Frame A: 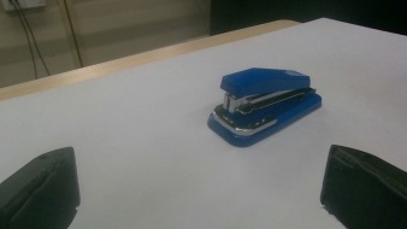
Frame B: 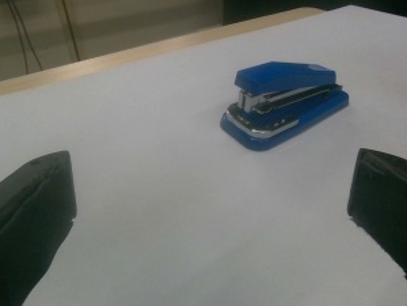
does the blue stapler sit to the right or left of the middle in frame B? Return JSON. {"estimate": "right"}
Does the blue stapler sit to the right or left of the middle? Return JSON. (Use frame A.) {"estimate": "right"}
